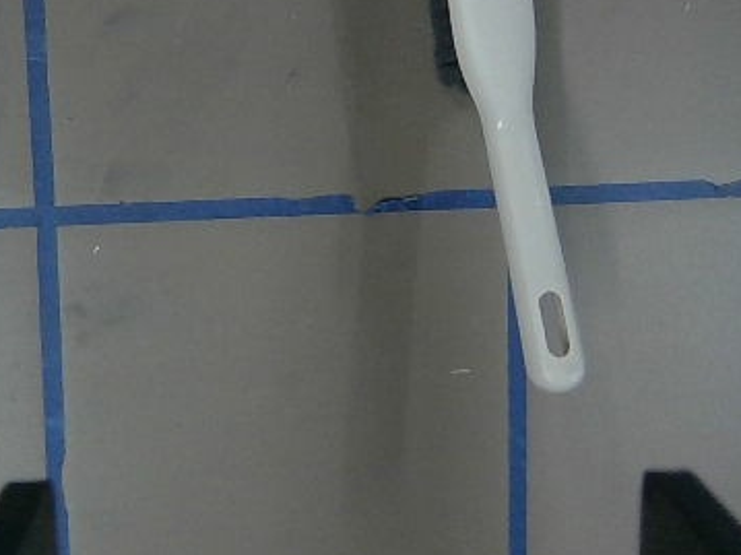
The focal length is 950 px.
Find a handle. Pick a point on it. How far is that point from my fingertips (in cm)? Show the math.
Where the fingertips would meet: pixel (345, 502), depth ≈ 16.0 cm
Handle: pixel (541, 289), depth ≈ 41.5 cm
Forward = object depth − fingertip depth = 41.5 − 16.0 = 25.5 cm
Right of the fingertips ≈ 10.3 cm
Down from the fingertips ≈ 0.3 cm
Straight-line distance = √(forward² + right² + down²) = √(25.5² + 10.3² + 0.3²) = 27.5 cm
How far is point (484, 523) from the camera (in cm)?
50.5
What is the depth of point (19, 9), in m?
0.462
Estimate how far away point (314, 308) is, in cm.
48.7
